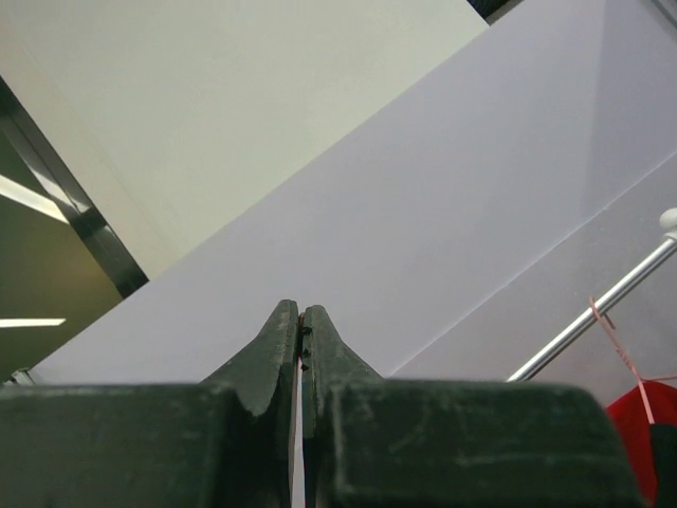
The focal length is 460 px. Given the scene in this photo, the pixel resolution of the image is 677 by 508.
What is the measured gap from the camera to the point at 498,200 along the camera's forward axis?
0.778 m

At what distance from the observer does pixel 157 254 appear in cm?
80.2

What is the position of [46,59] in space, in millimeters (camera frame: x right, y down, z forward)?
(-556, -369, 825)

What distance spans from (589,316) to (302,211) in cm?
43.1

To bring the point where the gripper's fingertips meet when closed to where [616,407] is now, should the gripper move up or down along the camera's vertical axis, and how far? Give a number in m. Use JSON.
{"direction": "down", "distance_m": 0.171}

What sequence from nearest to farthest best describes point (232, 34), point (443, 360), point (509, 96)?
point (443, 360), point (509, 96), point (232, 34)

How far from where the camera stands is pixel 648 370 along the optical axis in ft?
2.467

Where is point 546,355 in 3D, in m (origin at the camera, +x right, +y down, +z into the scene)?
(0.236, 0.115, 0.536)

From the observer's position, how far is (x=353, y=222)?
75.7cm

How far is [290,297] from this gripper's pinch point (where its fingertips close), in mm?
593

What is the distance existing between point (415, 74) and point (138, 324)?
667mm

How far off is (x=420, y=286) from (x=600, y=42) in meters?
0.532

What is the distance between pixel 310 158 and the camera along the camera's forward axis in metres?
0.840

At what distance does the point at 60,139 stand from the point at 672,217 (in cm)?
95.6

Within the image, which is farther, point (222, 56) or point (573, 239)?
point (222, 56)

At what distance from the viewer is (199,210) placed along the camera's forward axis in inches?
32.08

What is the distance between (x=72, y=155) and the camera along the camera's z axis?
31.83 inches

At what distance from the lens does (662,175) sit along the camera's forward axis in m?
0.800

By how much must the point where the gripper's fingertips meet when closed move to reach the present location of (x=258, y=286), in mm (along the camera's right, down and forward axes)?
(-117, 34, 585)

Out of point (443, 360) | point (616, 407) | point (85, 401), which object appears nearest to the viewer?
point (85, 401)

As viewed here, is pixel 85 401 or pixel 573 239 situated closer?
pixel 85 401

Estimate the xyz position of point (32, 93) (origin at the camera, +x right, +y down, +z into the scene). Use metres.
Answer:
(-0.577, -0.302, 0.816)

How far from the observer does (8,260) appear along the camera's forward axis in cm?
96.8

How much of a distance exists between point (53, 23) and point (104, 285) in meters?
0.518

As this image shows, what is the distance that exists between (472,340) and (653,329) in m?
0.289

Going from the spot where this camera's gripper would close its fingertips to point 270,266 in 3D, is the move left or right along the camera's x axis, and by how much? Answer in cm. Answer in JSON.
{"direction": "left", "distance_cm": 9.8}
